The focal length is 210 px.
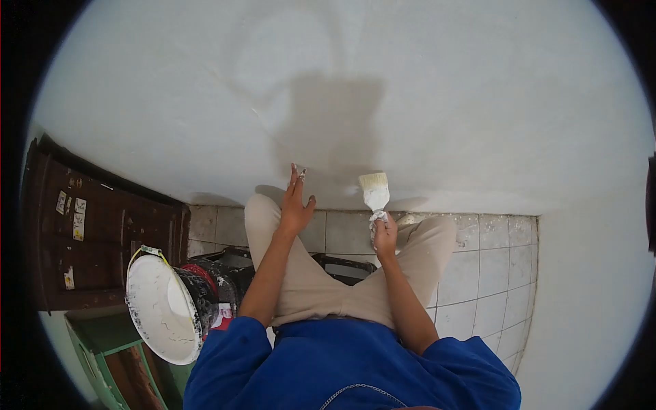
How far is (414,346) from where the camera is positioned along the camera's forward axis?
34.1 cm

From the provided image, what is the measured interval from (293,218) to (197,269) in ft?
1.278

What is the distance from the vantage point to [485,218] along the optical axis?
3.696 feet

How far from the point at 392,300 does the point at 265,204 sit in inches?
15.78

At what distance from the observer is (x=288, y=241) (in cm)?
46.8

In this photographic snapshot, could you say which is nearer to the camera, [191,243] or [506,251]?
[191,243]

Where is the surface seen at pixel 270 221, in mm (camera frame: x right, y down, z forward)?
(-184, 46, 511)

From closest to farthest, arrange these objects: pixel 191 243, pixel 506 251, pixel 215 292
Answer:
pixel 215 292
pixel 191 243
pixel 506 251

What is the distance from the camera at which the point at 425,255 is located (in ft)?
1.704

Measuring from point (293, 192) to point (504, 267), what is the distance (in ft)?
4.631

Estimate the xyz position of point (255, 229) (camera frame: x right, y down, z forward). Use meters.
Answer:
(-0.225, 0.067, 0.505)

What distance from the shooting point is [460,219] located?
43.51 inches

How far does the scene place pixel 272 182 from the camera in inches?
25.37

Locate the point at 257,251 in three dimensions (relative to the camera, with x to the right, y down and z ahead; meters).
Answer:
(-0.216, 0.124, 0.493)

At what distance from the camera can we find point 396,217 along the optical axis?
3.590 ft

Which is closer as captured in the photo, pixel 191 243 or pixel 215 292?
pixel 215 292

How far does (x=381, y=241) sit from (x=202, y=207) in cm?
105.0

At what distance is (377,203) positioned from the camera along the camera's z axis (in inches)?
19.73

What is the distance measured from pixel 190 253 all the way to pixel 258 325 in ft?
3.198

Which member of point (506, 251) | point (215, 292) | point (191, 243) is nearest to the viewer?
point (215, 292)

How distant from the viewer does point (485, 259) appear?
1.059 meters

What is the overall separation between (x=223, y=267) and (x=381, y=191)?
56.9 cm
